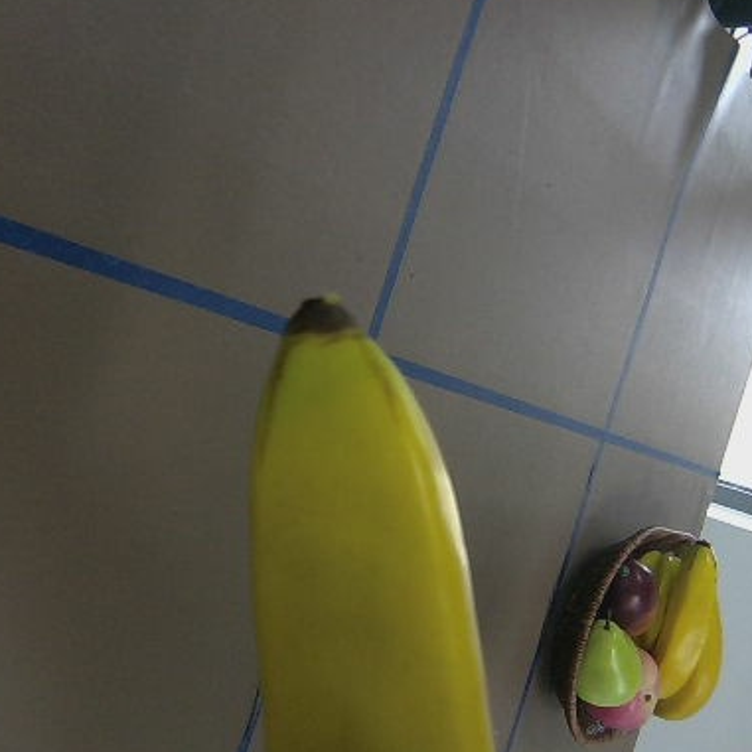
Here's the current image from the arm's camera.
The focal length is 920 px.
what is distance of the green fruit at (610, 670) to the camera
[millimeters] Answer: Approximately 836 mm.
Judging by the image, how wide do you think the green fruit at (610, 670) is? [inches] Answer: Maybe 2.3 in.
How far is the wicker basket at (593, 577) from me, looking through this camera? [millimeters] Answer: 879 mm from the camera.
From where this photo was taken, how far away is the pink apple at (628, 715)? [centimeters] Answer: That's 89.0 cm.
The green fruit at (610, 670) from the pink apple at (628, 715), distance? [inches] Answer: They're about 3.6 in apart.
